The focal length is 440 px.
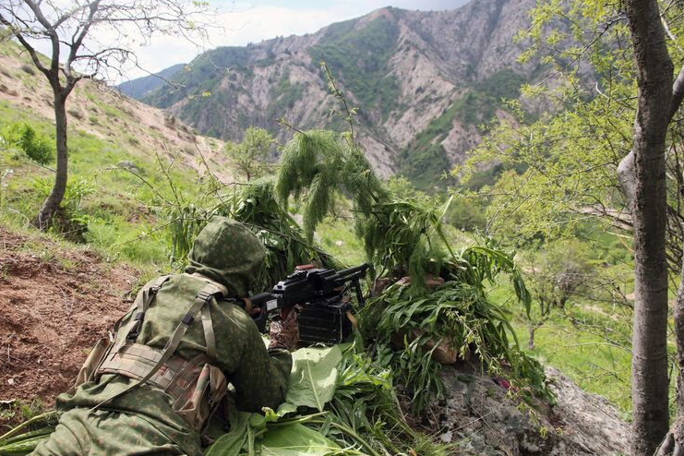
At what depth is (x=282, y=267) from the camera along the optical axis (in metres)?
4.86

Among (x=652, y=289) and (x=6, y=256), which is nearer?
(x=652, y=289)

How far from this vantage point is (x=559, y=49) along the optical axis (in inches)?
262

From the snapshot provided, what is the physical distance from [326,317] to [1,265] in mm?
3300

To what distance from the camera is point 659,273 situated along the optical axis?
3.01 meters

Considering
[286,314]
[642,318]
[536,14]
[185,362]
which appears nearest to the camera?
[185,362]

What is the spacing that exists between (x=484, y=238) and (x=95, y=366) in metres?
3.53

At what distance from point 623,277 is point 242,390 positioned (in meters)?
9.43

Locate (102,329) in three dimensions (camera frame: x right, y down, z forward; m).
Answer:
(-2.24, 0.94, 4.10)

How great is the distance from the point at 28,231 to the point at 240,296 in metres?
4.41

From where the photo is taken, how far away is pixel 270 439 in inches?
110

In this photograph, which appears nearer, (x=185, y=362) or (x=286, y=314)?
(x=185, y=362)

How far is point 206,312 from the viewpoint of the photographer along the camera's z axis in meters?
2.70

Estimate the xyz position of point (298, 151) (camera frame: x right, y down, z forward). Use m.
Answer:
(-0.42, -0.74, 4.26)

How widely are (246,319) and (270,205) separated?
2.25m

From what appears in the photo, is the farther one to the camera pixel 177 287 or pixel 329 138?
pixel 329 138

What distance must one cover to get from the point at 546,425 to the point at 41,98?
39.0 meters

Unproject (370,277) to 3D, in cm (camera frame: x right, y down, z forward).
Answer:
(31, 54, 477)

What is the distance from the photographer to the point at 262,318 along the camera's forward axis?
3352 millimetres

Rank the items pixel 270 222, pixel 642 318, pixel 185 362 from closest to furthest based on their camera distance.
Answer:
pixel 185 362
pixel 642 318
pixel 270 222

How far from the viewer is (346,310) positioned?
4.05 meters

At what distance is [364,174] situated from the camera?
13.7 ft

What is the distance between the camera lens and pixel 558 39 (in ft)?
20.7
